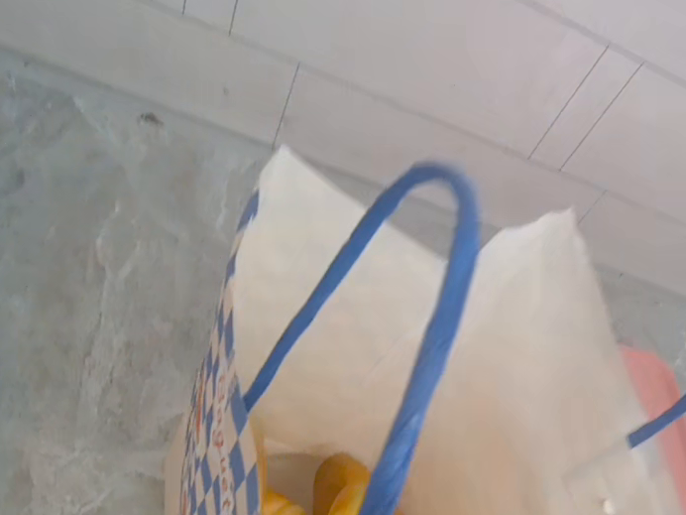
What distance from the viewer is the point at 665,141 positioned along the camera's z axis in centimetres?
68.6

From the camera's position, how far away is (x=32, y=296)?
48.5 centimetres

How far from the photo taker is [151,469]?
0.440m

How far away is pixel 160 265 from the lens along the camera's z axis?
0.536 meters

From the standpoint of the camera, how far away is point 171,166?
1.963 ft

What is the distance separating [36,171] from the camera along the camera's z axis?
1.794 feet

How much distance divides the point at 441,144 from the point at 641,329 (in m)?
0.294

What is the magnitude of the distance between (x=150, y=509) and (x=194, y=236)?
217 millimetres

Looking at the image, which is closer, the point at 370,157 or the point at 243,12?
the point at 243,12

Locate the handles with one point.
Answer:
(443,327)

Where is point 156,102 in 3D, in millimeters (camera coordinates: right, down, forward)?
(-158, -117, 640)

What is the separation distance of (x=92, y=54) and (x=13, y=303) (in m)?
0.243

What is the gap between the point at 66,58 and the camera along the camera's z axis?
0.628 metres

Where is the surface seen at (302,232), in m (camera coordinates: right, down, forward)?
(-0.015, -0.007, 0.275)

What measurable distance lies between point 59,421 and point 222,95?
13.39 inches

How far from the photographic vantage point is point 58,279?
0.501 m
